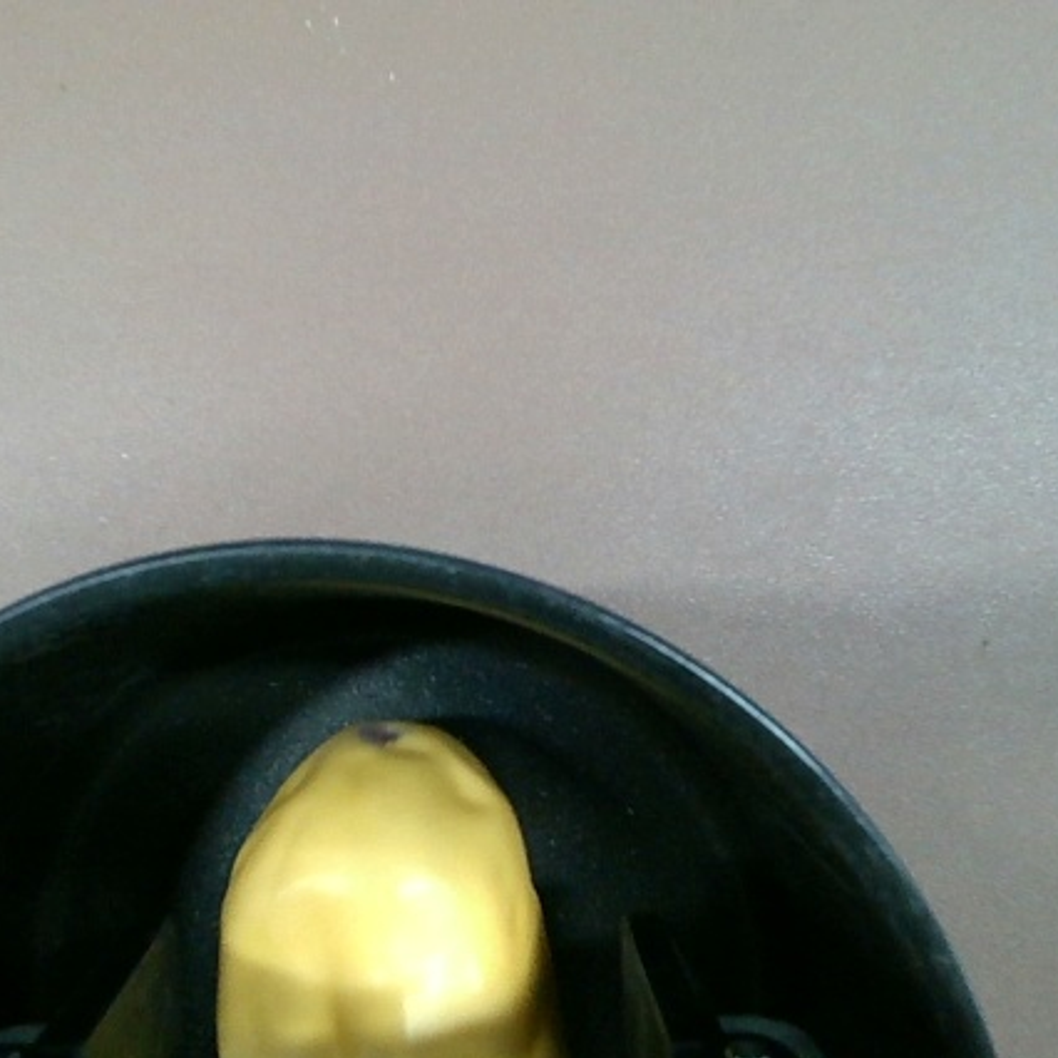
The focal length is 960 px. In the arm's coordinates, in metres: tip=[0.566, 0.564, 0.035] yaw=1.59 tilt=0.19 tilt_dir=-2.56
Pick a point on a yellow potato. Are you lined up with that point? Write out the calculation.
Yellow potato: pixel (388, 954)
Spot straight below the gripper: (399, 949)
Offset right in the image ≈ 0.002 m
Offset up in the image ≈ 0.007 m
Image right, in the arm's axes = (cos(yaw), sin(yaw)) = (cos(1.59), sin(1.59)) = (-0.019, 1.000)
Image up, in the arm's axes = (-sin(yaw), cos(yaw)) = (-1.000, -0.019)
Move = offset right × image right + offset up × image up = 0.002 × (-0.019, 1.000) + 0.007 × (-1.000, -0.019) = (-0.007, 0.002) m
New position = tip + move = (0.566, 0.564) + (-0.007, 0.002) = (0.559, 0.566) m
Distance to move = √((-0.007)² + 0.002²) = 0.007 m
Lined up (within 0.02 m)? 0.007 < 0.02, so yes
